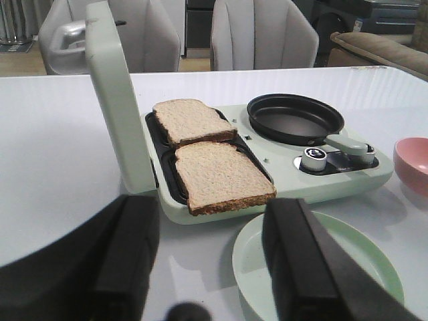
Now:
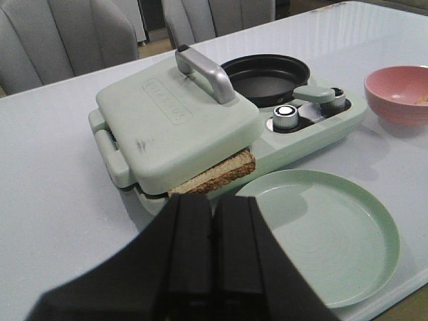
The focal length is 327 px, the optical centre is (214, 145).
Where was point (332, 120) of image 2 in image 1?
[358, 173]
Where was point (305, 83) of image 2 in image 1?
[337, 133]
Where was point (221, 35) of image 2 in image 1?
[260, 68]
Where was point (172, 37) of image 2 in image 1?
[213, 58]
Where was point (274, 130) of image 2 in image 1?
[300, 169]
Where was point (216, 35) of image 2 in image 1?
[254, 67]
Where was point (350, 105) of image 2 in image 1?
[377, 163]
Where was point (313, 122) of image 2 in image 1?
[339, 171]
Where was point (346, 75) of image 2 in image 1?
[375, 135]
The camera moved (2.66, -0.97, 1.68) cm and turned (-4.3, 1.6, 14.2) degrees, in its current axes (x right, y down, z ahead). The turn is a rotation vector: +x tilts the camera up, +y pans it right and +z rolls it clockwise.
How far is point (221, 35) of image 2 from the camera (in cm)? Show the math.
Same point in image 1: (260, 68)
Lens distortion: small
Without the rotation = (260, 68) rotated by (4.3, -1.6, -14.2) degrees = (228, 34)
Shift in x = 228 - 221 = 7 px, too small to triangulate
Depth by eye ≈ 143.2 cm
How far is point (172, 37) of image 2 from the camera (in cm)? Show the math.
Same point in image 1: (213, 58)
Lens distortion: small
Without the rotation = (213, 58) rotated by (4.3, -1.6, -14.2) degrees = (179, 35)
Shift in x = 179 - 172 = 7 px, too small to triangulate
Depth by eye ≈ 124.7 cm
